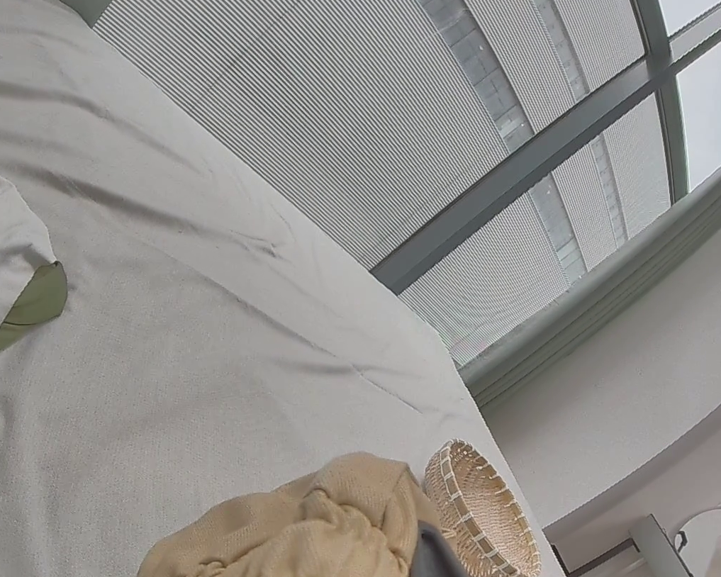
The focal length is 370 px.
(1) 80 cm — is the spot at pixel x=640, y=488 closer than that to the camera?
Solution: no
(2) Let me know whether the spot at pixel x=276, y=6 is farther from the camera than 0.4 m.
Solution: yes
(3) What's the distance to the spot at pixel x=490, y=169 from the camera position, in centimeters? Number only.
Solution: 142.9
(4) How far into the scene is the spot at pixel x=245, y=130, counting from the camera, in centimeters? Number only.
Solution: 110.6
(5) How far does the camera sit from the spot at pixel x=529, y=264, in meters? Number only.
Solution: 1.622
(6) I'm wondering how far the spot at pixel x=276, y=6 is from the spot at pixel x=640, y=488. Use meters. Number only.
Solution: 2.998
